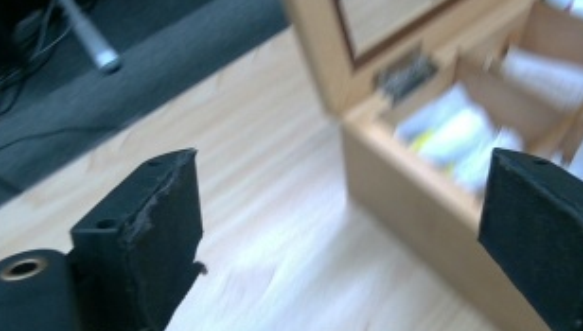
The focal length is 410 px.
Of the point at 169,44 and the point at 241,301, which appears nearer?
the point at 241,301

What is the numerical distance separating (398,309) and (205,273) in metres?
0.117

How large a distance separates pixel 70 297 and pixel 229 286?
191 millimetres

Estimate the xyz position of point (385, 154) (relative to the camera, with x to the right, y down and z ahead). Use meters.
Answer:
(0.045, -0.005, 0.195)

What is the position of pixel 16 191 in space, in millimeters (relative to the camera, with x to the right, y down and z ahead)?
(-807, 79, 1243)

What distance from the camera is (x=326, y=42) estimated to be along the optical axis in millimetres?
198

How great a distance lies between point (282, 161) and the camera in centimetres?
29.8

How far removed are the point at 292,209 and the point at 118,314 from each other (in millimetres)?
200

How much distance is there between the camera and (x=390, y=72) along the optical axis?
22.2 centimetres

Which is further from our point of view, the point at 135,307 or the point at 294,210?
the point at 294,210

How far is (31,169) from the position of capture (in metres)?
1.291

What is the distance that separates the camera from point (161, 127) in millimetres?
341

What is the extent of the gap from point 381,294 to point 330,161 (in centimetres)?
10.1

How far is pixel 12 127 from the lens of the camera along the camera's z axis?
1425mm

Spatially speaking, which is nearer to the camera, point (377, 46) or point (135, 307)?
point (135, 307)

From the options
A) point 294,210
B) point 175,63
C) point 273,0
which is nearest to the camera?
point 294,210

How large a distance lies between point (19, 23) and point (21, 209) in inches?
72.88

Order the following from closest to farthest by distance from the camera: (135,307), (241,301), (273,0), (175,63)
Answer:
1. (135,307)
2. (241,301)
3. (175,63)
4. (273,0)

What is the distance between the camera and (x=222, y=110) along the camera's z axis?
342mm

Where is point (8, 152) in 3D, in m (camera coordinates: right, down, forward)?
(-0.898, -0.041, 1.355)

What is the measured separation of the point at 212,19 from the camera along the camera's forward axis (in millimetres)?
1631

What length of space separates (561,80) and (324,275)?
181 millimetres

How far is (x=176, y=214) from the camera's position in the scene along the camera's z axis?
9.0cm
